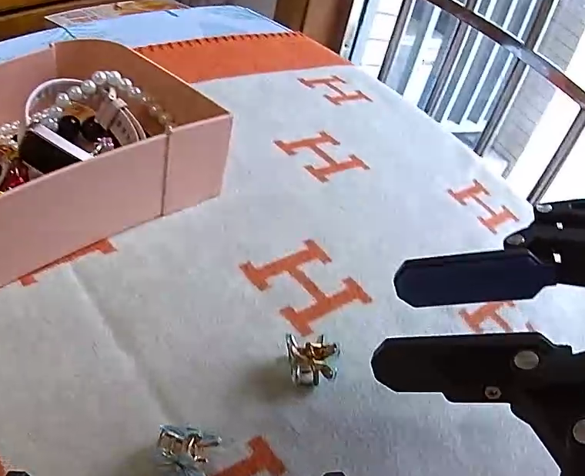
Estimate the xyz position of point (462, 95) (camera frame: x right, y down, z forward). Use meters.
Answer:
(0.632, -0.537, 1.596)

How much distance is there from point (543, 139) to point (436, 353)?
1998 mm

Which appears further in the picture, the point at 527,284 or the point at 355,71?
the point at 355,71

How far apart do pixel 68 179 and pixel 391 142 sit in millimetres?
239

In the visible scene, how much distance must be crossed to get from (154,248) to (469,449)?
0.550ft

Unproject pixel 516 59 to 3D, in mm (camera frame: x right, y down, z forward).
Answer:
(357, -292, 645)

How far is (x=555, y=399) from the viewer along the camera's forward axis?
0.328 feet

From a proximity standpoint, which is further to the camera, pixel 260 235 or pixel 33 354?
pixel 260 235

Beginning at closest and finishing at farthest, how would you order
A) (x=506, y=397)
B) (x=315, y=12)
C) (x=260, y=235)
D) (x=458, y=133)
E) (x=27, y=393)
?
(x=506, y=397), (x=27, y=393), (x=260, y=235), (x=315, y=12), (x=458, y=133)

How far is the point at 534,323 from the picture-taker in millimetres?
254

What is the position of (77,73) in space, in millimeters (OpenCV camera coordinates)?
(-127, -112, 270)

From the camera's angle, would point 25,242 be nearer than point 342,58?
Yes

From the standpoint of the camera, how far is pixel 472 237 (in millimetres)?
289

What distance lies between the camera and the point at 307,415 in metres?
0.172

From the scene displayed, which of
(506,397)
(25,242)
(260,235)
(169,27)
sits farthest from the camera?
(169,27)

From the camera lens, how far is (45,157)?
0.654ft

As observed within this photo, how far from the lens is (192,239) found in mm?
221

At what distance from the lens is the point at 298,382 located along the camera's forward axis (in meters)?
0.180

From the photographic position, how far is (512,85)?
0.658 meters

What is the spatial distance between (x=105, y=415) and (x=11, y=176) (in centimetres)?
11.9

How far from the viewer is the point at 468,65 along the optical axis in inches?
58.59

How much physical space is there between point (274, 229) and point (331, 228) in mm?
32

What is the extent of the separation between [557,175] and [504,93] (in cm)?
14.3
